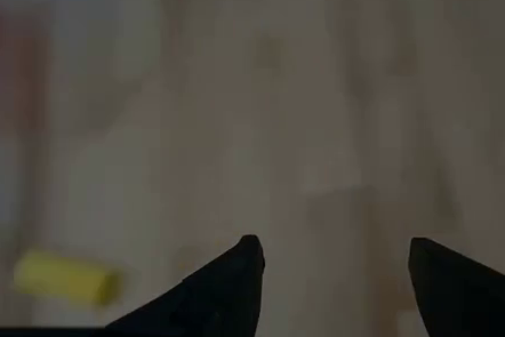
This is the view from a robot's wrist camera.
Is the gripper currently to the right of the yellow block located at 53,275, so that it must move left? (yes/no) Yes.
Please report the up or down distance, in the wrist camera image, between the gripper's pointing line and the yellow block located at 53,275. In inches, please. Down: 3.5in.
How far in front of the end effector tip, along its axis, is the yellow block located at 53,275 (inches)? 4.9in.
